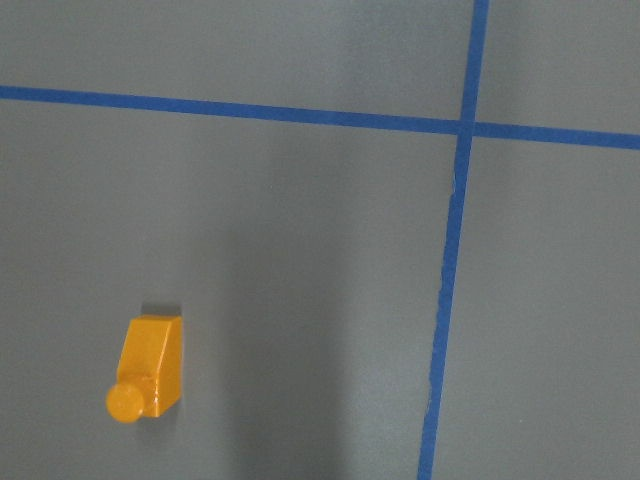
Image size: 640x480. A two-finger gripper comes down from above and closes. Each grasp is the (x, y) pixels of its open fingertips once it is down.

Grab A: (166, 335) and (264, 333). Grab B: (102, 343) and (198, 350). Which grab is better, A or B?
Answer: B

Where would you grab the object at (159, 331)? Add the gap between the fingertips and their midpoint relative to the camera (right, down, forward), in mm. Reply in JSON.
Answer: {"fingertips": [[115, 361], [184, 365]], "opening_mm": 53, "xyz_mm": [-125, 91, 336]}

